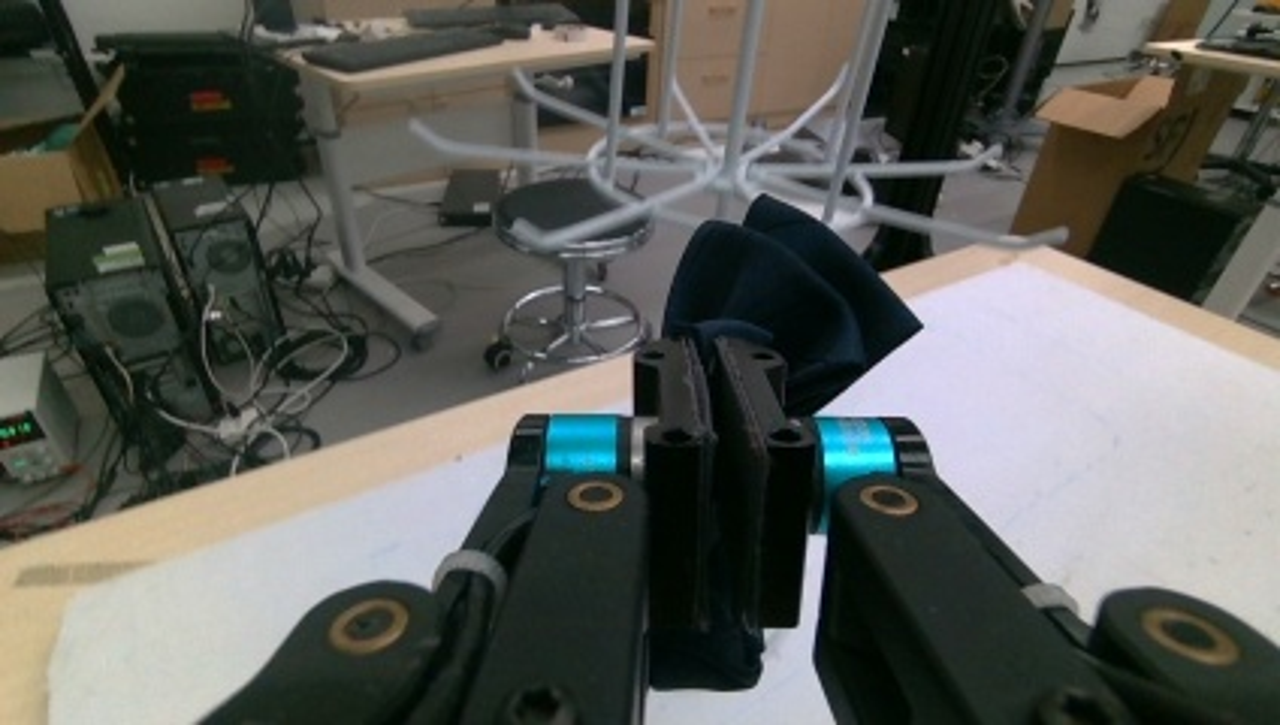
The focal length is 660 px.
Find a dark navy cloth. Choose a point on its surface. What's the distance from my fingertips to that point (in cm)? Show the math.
Where the fingertips would meet: pixel (696, 406), depth ~ 11.4 cm
Dark navy cloth: pixel (774, 285), depth ~ 15.1 cm
Ahead = object depth - fingertip depth = 15.1 - 11.4 = 3.7 cm
Right of the fingertips ~ 2.1 cm
Down from the fingertips ~ -2.5 cm
Straight-line distance = sqrt(ahead**2 + right**2 + down**2) = sqrt(3.7**2 + 2.1**2 + (-2.5)**2) = 4.9 cm
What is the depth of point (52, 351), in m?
1.503
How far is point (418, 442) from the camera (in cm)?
43.4
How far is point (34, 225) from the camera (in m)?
1.760
